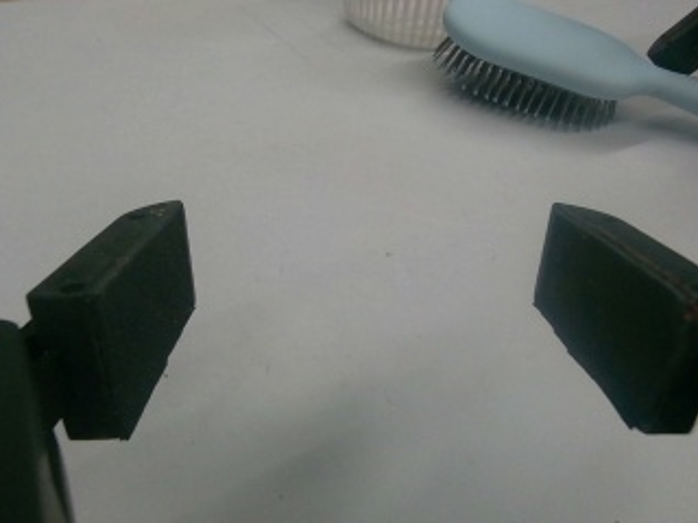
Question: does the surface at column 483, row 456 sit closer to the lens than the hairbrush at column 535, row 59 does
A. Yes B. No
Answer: A. Yes

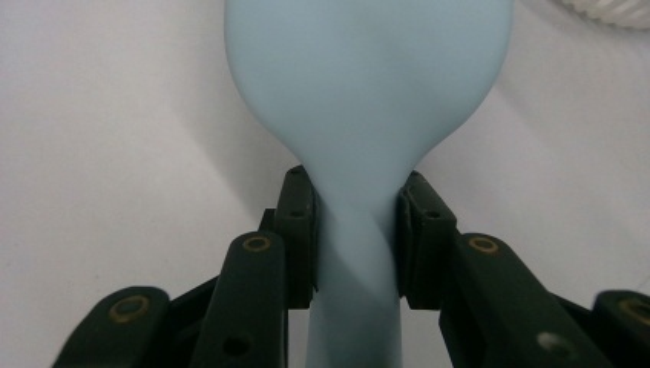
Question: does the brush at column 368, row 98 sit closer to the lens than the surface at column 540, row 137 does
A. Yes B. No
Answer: A. Yes

